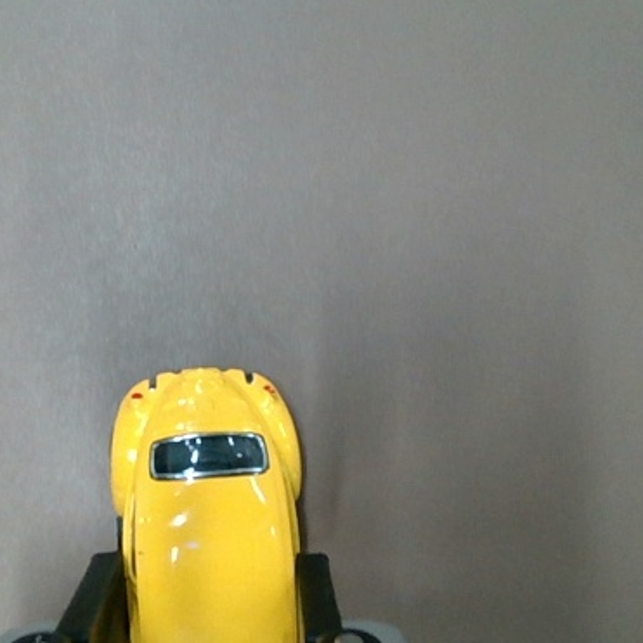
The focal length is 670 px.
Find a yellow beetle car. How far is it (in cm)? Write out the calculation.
Location: (207, 454)
Edge pixels: (126, 562), (294, 560)
Size in pixels = √((294 − 126)² + (562 − 560)²) = 168 px
Physical size ≈ 3.7 cm
Distance from the camera = focal length × physical size ÷ size in pixels = 670 × 3.7 ÷ 168 = 14.8 cm
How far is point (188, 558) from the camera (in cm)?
14.3
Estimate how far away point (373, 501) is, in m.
0.18
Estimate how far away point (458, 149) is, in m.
0.19
